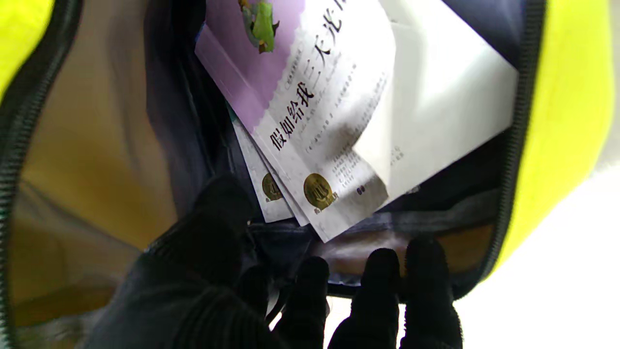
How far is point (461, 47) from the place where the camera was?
10.6 cm

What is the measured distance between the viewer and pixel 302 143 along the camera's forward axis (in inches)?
7.04

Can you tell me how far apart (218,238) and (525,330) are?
0.196 m

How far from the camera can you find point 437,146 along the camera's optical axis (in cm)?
12.5

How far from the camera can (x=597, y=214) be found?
125mm

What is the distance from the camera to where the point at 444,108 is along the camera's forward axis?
11.7cm

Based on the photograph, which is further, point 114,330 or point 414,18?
point 414,18

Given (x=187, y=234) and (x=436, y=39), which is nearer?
(x=187, y=234)

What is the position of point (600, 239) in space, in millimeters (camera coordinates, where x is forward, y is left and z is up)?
(126, -148, -29)

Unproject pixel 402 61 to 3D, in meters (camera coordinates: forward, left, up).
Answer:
(0.119, -0.048, 0.053)

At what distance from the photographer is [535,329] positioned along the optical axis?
153 millimetres

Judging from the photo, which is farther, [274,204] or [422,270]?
[274,204]

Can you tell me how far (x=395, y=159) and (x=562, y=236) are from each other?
0.096 meters

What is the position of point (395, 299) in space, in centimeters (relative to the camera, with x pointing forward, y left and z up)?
(11.2, -4.2, -5.0)

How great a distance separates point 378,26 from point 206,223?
11.3 cm

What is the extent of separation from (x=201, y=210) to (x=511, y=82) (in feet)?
0.403

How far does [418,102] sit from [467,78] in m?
0.020

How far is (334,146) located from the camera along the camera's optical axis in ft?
0.537

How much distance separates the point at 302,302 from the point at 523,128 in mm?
106

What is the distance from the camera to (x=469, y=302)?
178mm

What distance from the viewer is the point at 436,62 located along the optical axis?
0.112 meters

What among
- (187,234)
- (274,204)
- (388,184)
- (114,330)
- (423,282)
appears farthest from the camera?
(274,204)

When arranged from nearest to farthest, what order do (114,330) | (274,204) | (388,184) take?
(114,330), (388,184), (274,204)
